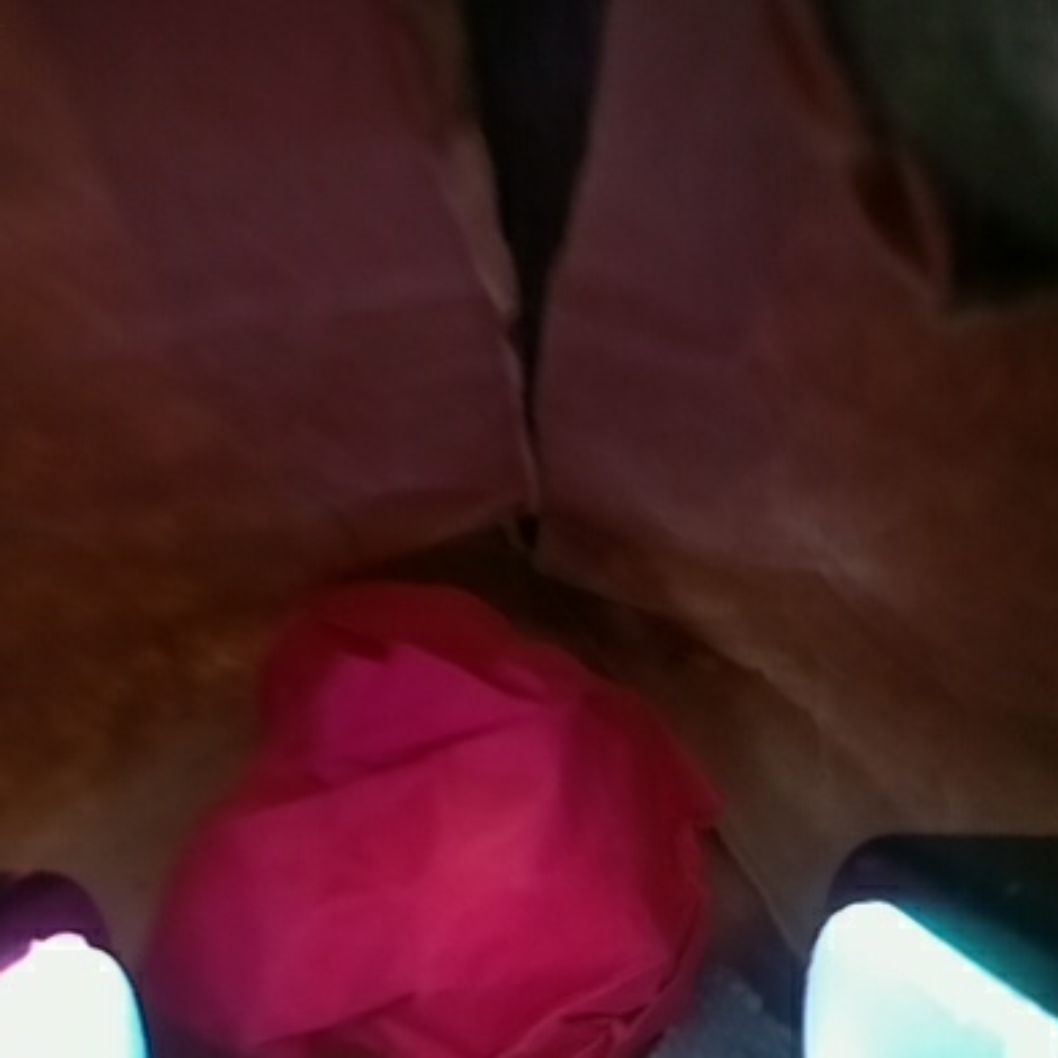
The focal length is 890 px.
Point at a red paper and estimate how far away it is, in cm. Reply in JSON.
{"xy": [446, 886], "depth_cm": 8.4}
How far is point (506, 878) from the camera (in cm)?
8.4
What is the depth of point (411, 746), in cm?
8.8
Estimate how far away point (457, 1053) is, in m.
0.09
